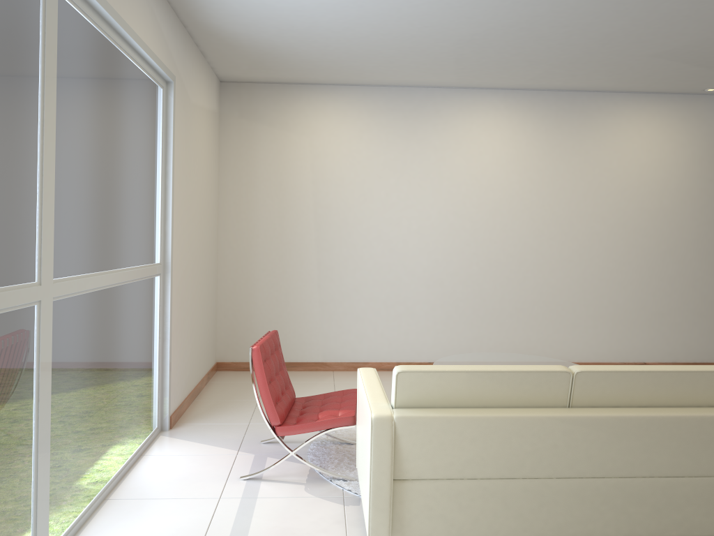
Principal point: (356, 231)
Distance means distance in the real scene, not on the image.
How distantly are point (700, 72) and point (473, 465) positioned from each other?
17.5ft

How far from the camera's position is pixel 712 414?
105 inches

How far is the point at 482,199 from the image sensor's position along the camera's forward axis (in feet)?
22.9

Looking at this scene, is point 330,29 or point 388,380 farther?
point 388,380

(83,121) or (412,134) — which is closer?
(83,121)

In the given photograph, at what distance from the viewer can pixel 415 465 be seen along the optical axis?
2.63 metres

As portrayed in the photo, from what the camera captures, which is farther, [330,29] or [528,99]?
[528,99]

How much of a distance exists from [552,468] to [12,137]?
261 cm

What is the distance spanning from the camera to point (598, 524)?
8.99 ft

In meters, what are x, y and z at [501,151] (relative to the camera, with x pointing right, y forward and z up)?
(1.64, 6.99, 0.91)

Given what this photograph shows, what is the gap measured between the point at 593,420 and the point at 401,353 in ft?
14.2

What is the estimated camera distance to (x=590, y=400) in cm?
273

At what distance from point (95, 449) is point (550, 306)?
5.16m

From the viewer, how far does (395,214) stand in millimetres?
6918

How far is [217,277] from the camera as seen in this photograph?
22.2ft

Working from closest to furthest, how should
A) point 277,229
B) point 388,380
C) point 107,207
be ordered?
point 107,207 → point 388,380 → point 277,229

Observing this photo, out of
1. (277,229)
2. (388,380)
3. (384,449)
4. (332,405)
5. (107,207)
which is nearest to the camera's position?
(384,449)

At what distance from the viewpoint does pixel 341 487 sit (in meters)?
3.66

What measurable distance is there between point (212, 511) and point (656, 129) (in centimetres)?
627

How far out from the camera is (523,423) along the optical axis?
2.62 metres

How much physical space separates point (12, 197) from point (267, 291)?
4.51 metres

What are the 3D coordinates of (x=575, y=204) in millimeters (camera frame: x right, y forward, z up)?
(2493, 7039, 304)

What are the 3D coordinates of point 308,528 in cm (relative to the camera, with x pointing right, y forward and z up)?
(-25, 314, -151)
